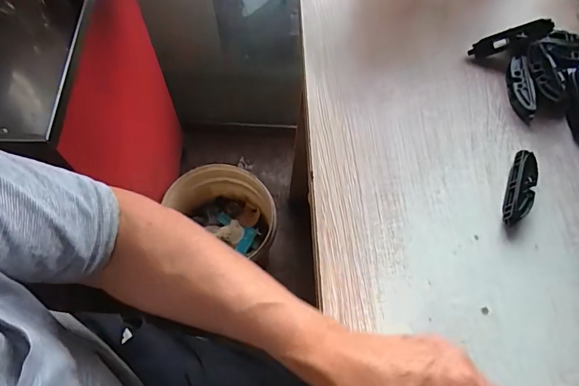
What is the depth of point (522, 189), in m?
0.373
